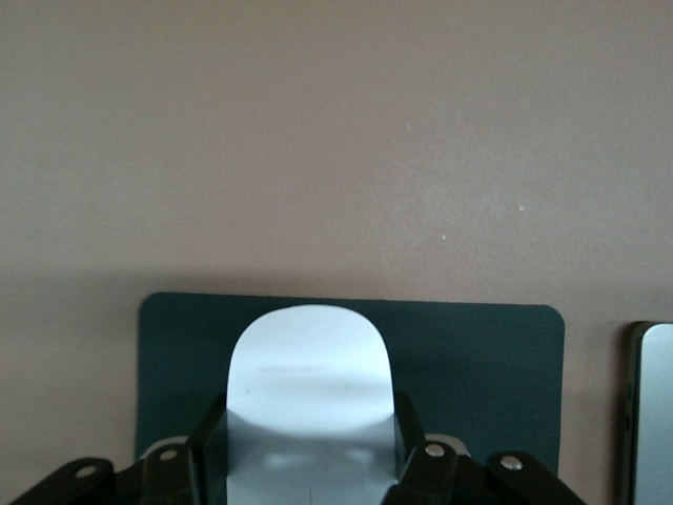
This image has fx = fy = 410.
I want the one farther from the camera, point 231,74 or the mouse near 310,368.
It's point 231,74.
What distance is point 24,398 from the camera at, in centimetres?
Its depth is about 18.7 centimetres.
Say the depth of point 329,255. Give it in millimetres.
The camera is 183 millimetres from point 329,255.
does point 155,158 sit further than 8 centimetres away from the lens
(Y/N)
Y
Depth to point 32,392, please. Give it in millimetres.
187 millimetres or so.
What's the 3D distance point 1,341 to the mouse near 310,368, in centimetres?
Roughly 15.2 centimetres.
